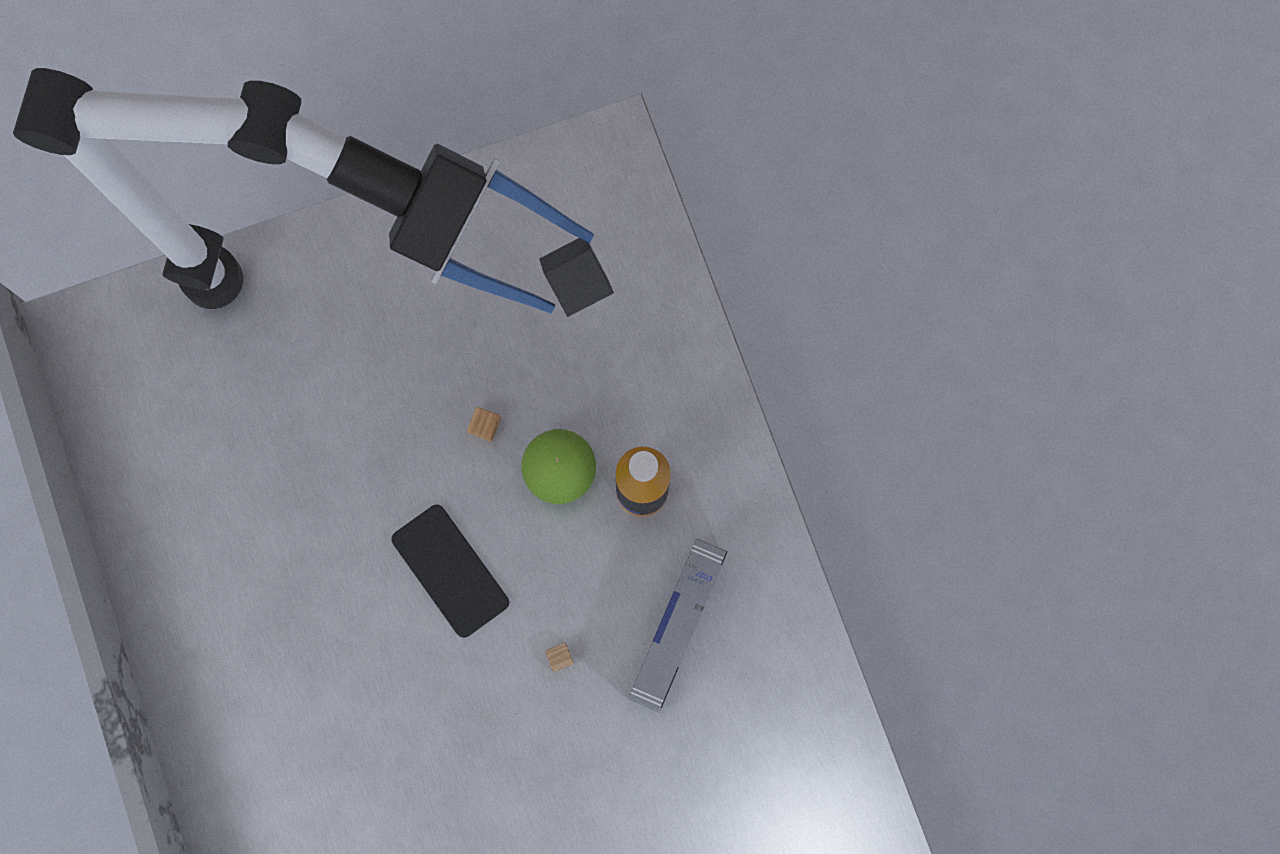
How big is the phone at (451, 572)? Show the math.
Physical size ≈ 14.2 cm
Opposite edges: (413, 520), (487, 622)
Apparent size = √((487 − 413)² + (622 − 520)²) = 126 px
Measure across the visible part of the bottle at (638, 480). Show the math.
Physical size ≈ 5.5 cm
Opposite edges: (616, 477), (668, 485)
Apparent size = √((668 − 616)² + (485 − 477)²) = 53 px
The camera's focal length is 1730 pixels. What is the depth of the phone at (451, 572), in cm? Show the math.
Distance from the camera = focal length × physical size ÷ apparent size = 1730 × 14.2 ÷ 126 = 195.0 cm
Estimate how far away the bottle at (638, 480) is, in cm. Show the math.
Distance from the camera = focal length × physical size ÷ apparent size = 1730 × 5.5 ÷ 53 = 179.5 cm
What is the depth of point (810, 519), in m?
2.782
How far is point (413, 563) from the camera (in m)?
1.943
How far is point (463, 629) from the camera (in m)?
1.930
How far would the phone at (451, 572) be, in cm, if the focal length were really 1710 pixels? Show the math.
Distance from the camera = focal length × physical size ÷ apparent size = 1710 × 14.2 ÷ 126 = 192.7 cm
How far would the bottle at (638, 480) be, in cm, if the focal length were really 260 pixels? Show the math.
Distance from the camera = focal length × physical size ÷ apparent size = 260 × 5.5 ÷ 53 = 27.0 cm
